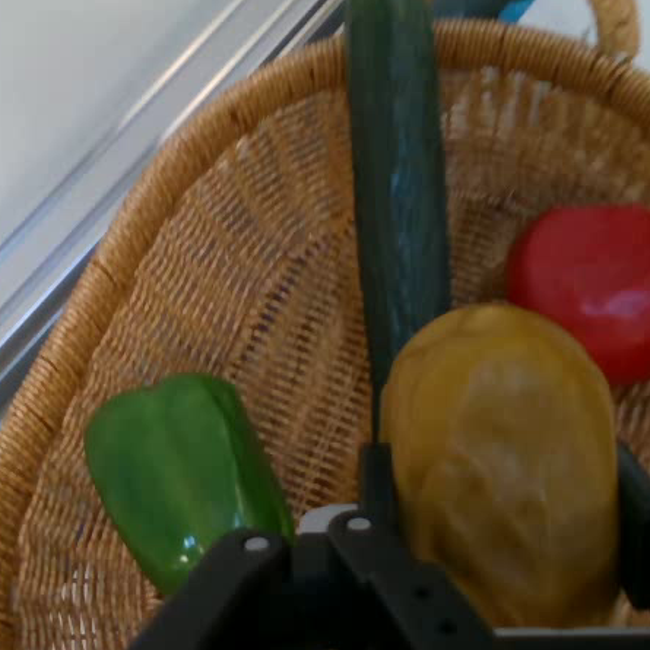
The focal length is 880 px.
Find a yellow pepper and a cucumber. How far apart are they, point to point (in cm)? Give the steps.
Yellow pepper: pixel (506, 462), depth ≈ 15.0 cm
Cucumber: pixel (399, 177), depth ≈ 35.2 cm
Difference across the image ≈ 8.5 cm
Depth difference = 35.2 - 15.0 = 20.2 cm
Total distance = √(difference across the image² + depth difference²) = √(8.5² + 20.2²) = 21.9 cm
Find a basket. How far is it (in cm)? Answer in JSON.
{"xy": [51, 383], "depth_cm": 35.9}
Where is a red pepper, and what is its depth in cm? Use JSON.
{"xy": [596, 285], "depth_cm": 32.9}
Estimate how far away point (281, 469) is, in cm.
39.0
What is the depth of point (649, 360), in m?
0.33
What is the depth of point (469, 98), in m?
0.42
